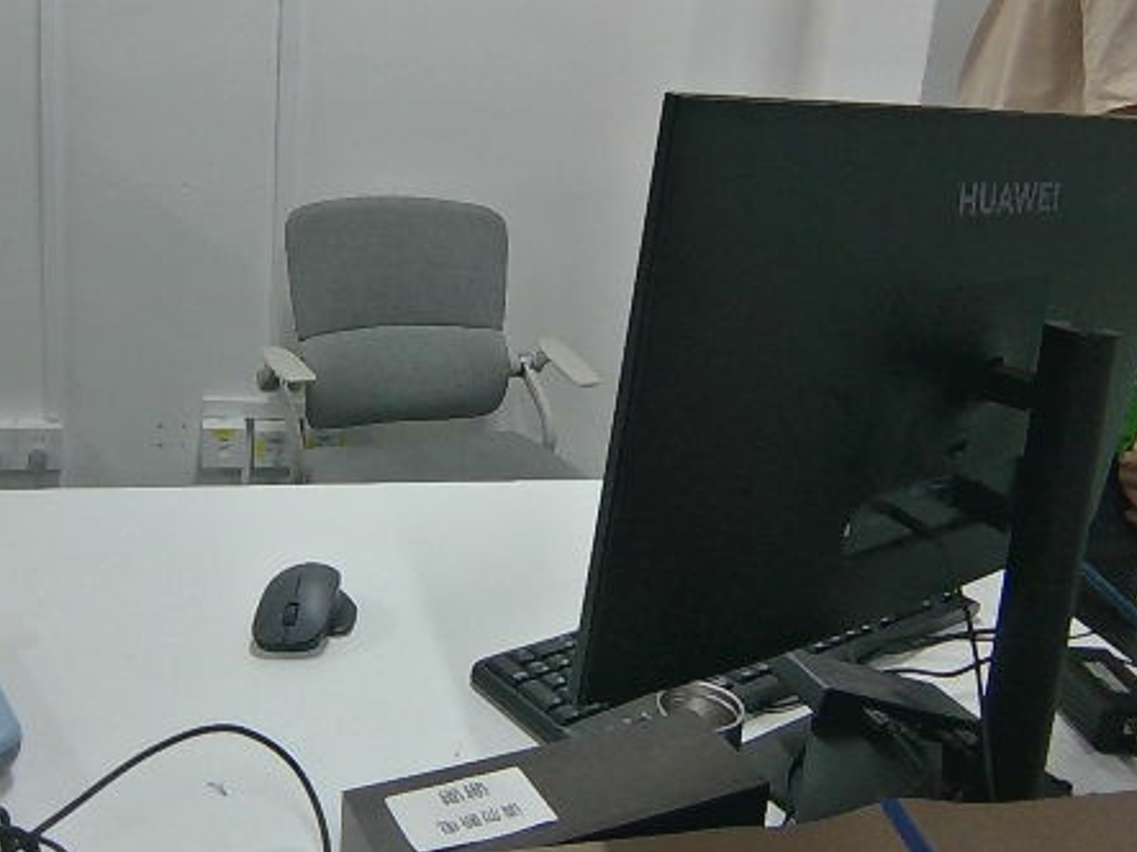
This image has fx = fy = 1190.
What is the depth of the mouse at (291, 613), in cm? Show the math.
Real size: about 7.2 cm
Opposite edges: (252, 633), (339, 589)
Size in pixels = sqrt((339 - 252)^2 + (633 - 589)^2) = 97 px
Distance = focal length * real size / size in pixels = 1190 * 7.2 / 97 = 88.3 cm
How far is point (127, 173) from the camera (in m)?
2.27
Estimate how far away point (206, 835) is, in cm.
69.3
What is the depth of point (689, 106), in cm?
52.7
